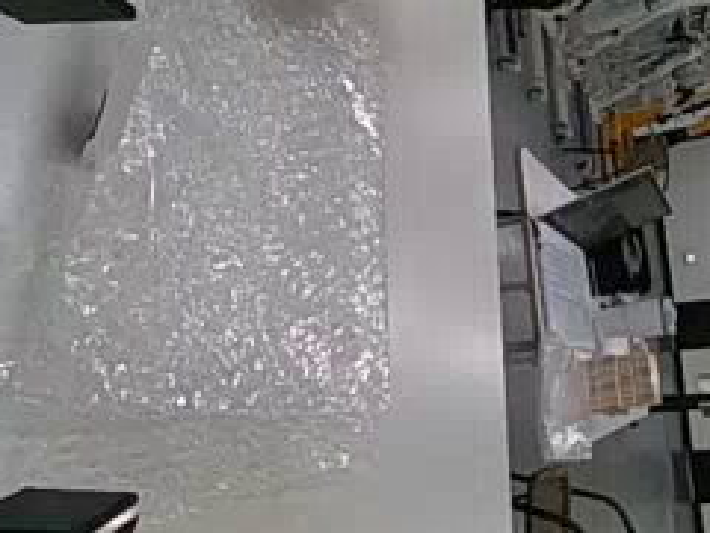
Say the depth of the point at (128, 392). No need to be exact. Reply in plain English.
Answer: Looking through the camera, the point at (128, 392) is about 262 mm away.
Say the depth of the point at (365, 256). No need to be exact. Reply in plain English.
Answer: Looking through the camera, the point at (365, 256) is about 404 mm away.
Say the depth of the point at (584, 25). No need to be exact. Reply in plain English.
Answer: Looking through the camera, the point at (584, 25) is about 4966 mm away.
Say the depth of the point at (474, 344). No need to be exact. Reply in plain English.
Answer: Looking through the camera, the point at (474, 344) is about 593 mm away.
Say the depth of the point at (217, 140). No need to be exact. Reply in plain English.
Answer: Looking through the camera, the point at (217, 140) is about 314 mm away.
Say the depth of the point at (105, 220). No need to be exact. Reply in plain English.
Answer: Looking through the camera, the point at (105, 220) is about 261 mm away.
